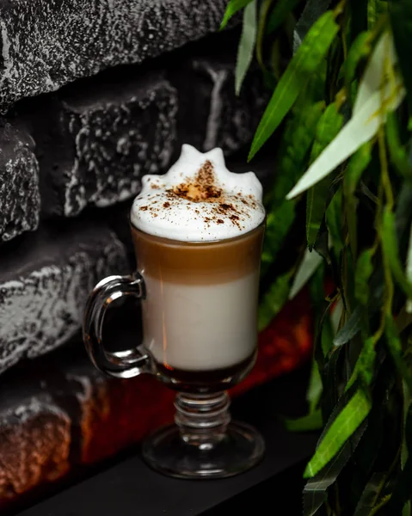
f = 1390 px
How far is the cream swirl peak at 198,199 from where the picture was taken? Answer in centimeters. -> around 81.3 cm
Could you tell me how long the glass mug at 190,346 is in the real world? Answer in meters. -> around 0.140 m
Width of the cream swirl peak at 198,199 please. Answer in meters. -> around 0.075 m
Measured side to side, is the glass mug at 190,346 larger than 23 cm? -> no
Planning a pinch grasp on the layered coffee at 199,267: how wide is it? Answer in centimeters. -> around 7.0 cm
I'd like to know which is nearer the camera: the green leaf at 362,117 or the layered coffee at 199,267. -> the green leaf
